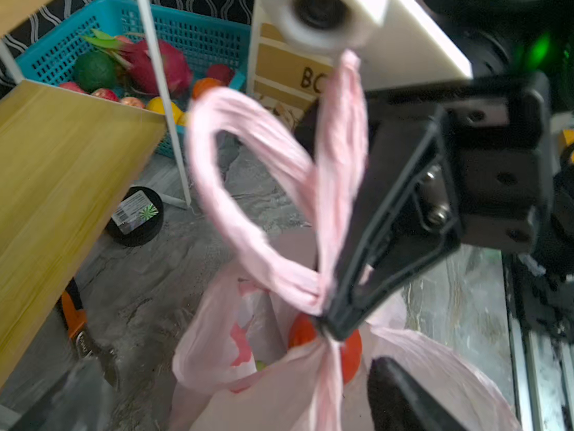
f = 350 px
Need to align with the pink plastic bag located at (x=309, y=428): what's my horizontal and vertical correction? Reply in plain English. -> Translate 29 mm right and 51 mm down.
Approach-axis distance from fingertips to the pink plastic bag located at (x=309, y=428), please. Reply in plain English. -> It's 17 mm.
